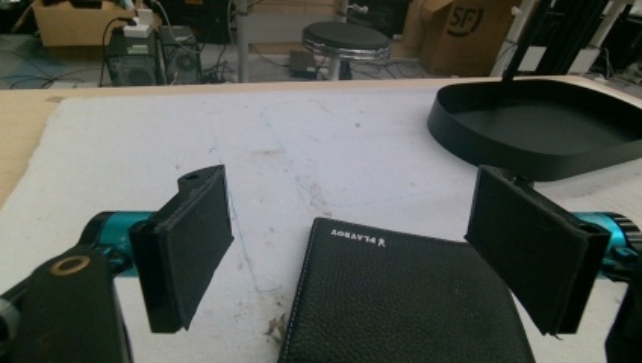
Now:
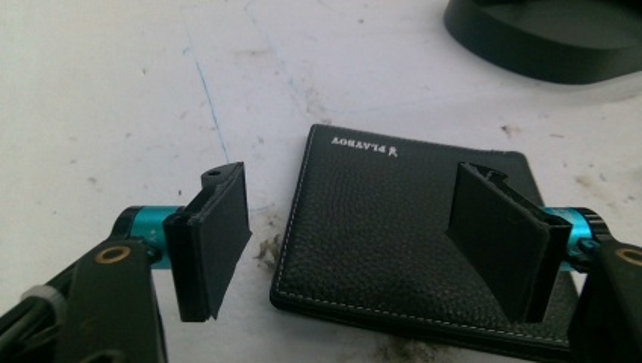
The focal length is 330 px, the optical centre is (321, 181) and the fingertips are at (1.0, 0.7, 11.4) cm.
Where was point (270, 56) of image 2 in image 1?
[281, 156]
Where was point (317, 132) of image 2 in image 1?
[319, 224]
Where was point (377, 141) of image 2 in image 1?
[369, 233]
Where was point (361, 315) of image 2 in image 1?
out of view
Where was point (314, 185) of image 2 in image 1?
[315, 270]
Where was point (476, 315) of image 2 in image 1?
out of view
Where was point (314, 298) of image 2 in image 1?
out of view
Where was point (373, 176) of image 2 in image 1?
[364, 263]
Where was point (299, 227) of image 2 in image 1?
[302, 307]
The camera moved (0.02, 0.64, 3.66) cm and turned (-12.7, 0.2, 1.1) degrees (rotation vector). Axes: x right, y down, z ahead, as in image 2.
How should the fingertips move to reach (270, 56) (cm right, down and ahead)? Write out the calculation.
In image 1: (281, 156)
Lens distortion: small
Without the rotation = (281, 156) rotated by (12.7, -0.2, -1.1) degrees = (277, 81)
Shift in y = 81 - 56 = 25 px
Pixels from centre = 81 - 181 = -100 px
Depth = (focal length × move down - pixels from centre × move ahead) / shift = (330 × 0.64 - (-100) × 3.66) / 25 = (211.2 - (-366)) / 25 = 577.2 / 25 = 23.1 cm
Right of the camera = (x - centre x) × depth / focal length = (270 - 321) × 23.1 / 330 = -3.6 cm
Down from the camera = (y - centre y) × depth / focal length = (56 - 181) × 23.1 / 330 = -8.8 cm
Offset = (right, down, depth) - fingertips = (-3.6, -8.8, 23.1) - (1.0, 0.7, 11.4) = (-4.6, -9.5, 11.7) cm
Is that point where the fingertips would close? no
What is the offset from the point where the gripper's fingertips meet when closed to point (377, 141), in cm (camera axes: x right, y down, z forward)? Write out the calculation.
In image 1: (369, 233)
Lens distortion: small
Without the rotation = (369, 233) rotated by (12.7, -0.2, -1.1) degrees = (368, 158)
Shift in y = 158 - 141 = 17 px
Pixels from centre = 158 - 181 = -23 px
Depth = (focal length × move down - pixels from centre × move ahead) / shift = (330 × 0.64 - (-23) × 3.66) / 17 = (211.2 - (-84.18)) / 17 = 295.38 / 17 = 17.4 cm
Right of the camera = (x - centre x) × depth / focal length = (377 - 321) × 17.4 / 330 = 3.0 cm
Down from the camera = (y - centre y) × depth / focal length = (141 - 181) × 17.4 / 330 = -2.1 cm
Offset = (right, down, depth) - fingertips = (3.0, -2.1, 17.4) - (1.0, 0.7, 11.4) = (2.0, -2.8, 6.0) cm
Is that point where the fingertips would close? no
